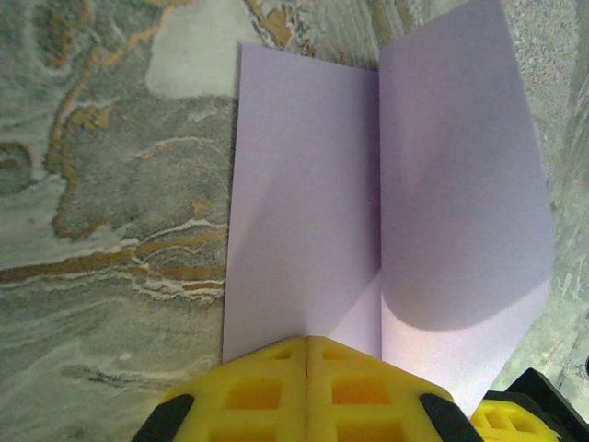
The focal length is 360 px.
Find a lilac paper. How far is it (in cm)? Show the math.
Position in the image: (304, 260)
Endpoints: (301, 57), (301, 334)
Apparent size = 334 − 57 = 277 px
Real size ≈ 6.1 cm
Depth = focal length × real size ÷ apparent size = 360 × 6.1 ÷ 277 = 7.9 cm
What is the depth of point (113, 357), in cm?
6.0
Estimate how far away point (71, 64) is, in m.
0.044
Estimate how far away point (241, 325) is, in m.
0.076
